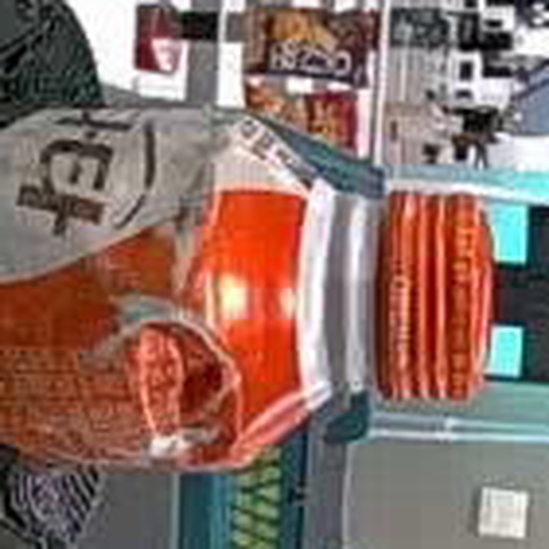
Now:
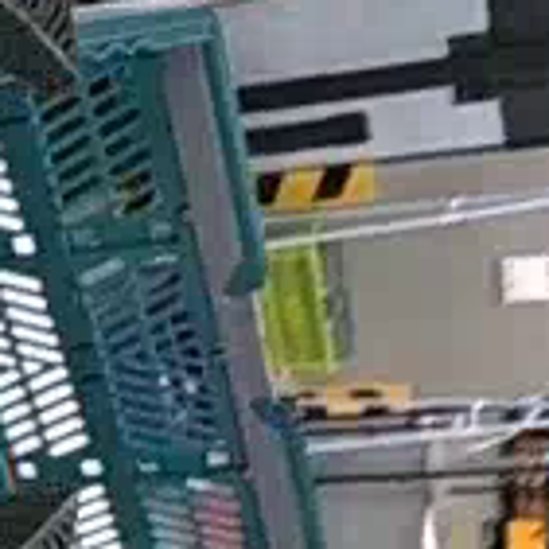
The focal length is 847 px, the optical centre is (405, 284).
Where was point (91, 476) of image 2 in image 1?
out of view
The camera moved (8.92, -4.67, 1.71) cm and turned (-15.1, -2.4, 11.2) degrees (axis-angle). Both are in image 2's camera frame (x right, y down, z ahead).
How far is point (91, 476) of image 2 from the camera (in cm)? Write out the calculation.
Match in image 1: out of view, so can't triangulate
Depth by eye ≈ 61.8 cm
